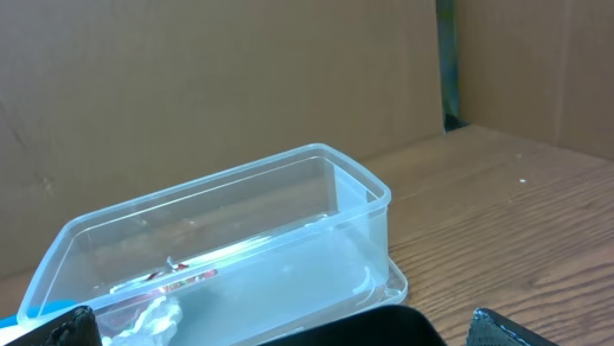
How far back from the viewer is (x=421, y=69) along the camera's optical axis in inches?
27.07

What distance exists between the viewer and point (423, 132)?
0.730m

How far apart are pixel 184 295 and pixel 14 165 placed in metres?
0.391

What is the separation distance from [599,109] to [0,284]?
0.861 meters

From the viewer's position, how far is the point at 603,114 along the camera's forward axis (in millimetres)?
513

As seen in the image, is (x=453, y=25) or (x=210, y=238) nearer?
(x=210, y=238)

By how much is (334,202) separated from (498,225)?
18.5 centimetres

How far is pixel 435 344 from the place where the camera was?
26.6cm

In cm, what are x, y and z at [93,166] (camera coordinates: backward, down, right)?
(-54.2, -1.0, -31.3)

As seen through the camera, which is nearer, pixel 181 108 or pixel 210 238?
pixel 210 238

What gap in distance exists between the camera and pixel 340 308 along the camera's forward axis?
1.149 feet

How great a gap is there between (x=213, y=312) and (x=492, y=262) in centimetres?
27.1

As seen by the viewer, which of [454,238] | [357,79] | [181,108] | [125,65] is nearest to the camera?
[454,238]

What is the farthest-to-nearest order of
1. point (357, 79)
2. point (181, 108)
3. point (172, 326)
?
1. point (357, 79)
2. point (181, 108)
3. point (172, 326)

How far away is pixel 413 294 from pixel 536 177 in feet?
0.914

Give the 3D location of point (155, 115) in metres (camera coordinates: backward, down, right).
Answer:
(-0.552, -0.084, -0.222)

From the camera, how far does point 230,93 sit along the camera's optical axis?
58.1cm

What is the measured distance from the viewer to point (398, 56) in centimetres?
66.3

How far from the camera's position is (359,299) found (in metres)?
0.357

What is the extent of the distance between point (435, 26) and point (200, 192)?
1.595ft

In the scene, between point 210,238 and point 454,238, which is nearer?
point 454,238

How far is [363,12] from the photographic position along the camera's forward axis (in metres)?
0.617

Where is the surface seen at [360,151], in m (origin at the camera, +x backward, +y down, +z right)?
(-0.695, -0.038, 0.095)
